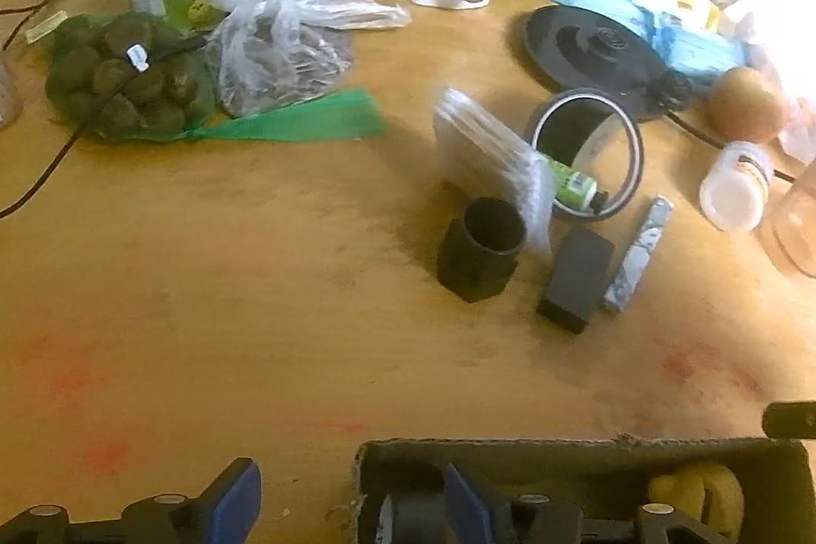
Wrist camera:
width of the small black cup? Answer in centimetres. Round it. 4
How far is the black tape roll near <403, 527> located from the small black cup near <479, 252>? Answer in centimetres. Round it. 15
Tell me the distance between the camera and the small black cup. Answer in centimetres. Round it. 28
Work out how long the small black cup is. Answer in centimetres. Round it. 6
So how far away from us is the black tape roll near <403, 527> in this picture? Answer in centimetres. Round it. 19
